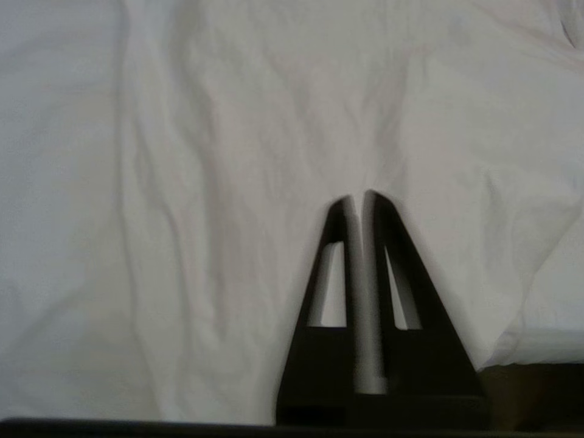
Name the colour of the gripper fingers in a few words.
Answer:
Black with grey inner edges
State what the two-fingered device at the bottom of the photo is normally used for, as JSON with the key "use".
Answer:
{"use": "gripping and picking up objects"}
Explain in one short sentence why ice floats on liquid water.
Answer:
Ice floats because it is less dense than liquid water.
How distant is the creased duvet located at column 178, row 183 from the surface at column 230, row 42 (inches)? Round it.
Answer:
About 6in apart.
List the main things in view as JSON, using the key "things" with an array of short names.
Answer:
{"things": ["white fabric", "gripper"]}
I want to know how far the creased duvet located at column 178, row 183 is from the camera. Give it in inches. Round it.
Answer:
I'd say 15in.
